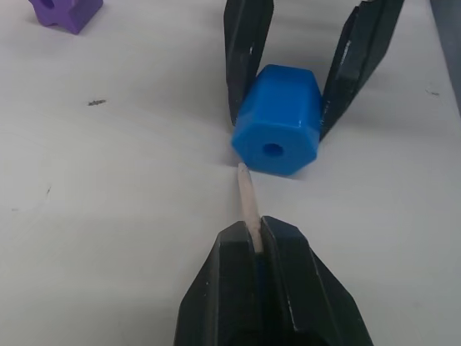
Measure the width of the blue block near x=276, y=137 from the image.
About 2.8 cm across.

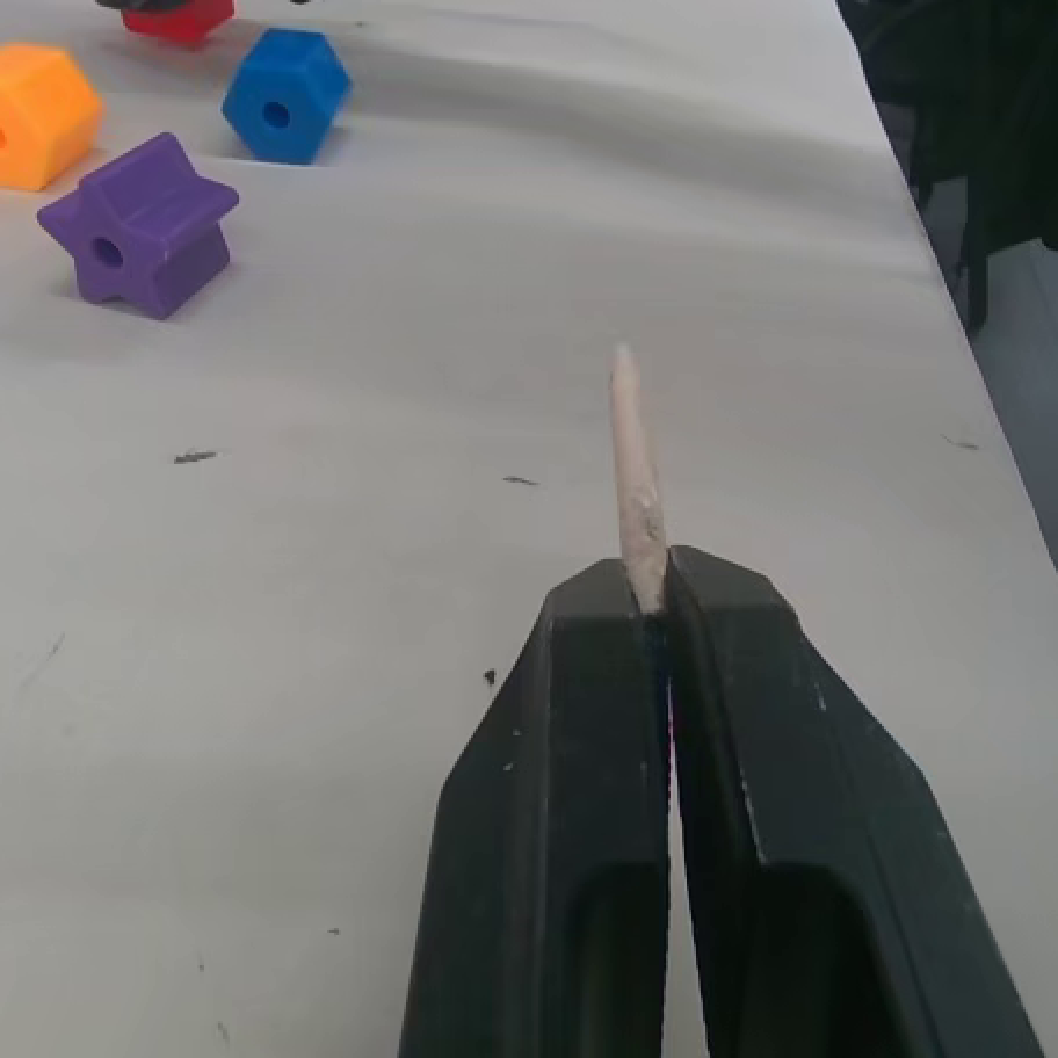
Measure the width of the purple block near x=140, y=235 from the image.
About 3.8 cm across.

